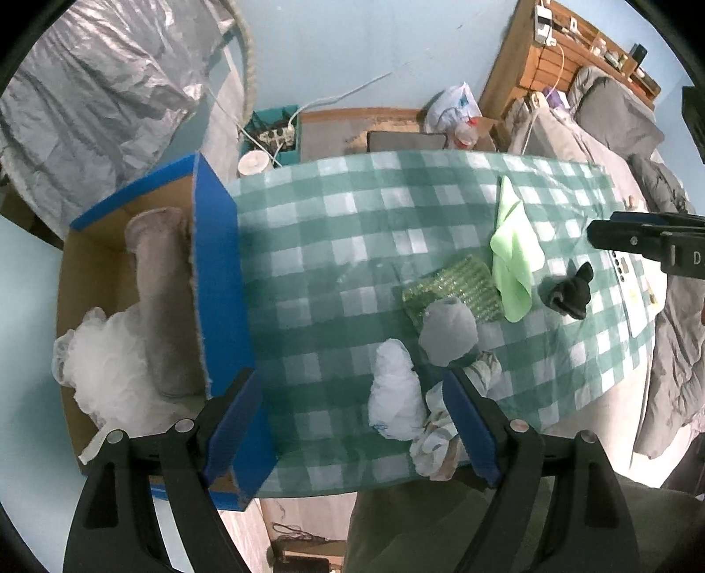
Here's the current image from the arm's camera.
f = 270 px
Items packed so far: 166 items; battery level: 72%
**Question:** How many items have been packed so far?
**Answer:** 166 items

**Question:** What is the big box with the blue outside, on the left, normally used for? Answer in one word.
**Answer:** Storage

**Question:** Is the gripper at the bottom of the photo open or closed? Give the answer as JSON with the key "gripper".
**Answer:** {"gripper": "open"}

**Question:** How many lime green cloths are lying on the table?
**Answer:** There is one lime green cloth on the table.

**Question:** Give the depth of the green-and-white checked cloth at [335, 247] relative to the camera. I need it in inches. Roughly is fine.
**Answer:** 11 inches

